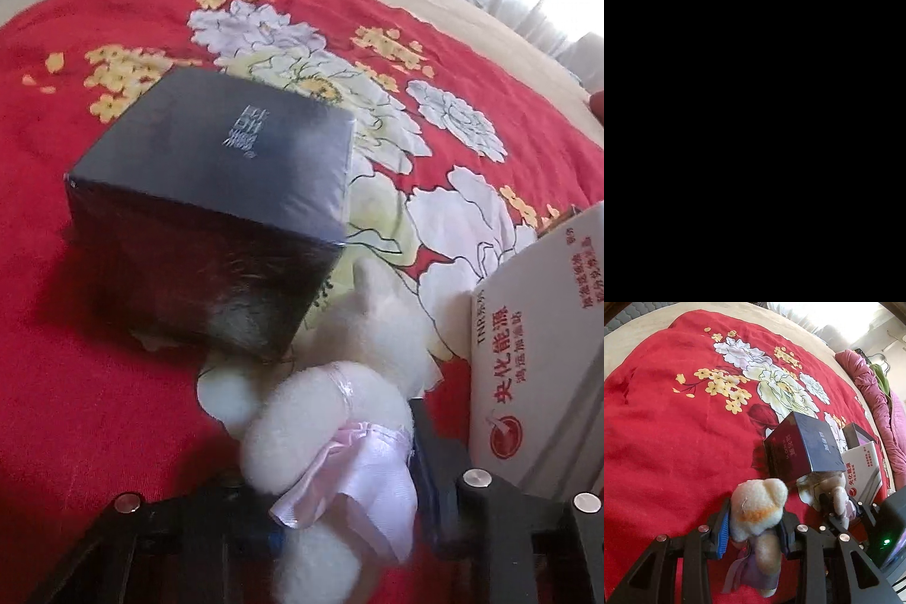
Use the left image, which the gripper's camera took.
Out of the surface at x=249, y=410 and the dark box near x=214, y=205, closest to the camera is the dark box near x=214, y=205.
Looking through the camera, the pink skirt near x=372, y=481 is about three inches away.
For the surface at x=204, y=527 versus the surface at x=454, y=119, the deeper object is the surface at x=454, y=119.
